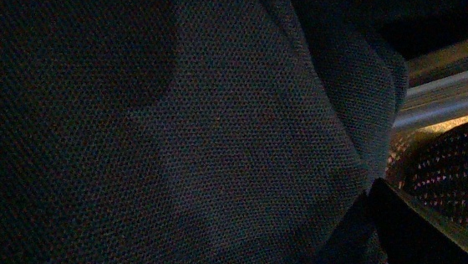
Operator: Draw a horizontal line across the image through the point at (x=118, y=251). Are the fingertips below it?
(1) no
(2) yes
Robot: 1
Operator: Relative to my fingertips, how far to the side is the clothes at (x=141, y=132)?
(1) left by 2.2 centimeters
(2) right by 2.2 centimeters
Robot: 1
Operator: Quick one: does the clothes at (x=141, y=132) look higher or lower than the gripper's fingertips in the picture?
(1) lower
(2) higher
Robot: 2
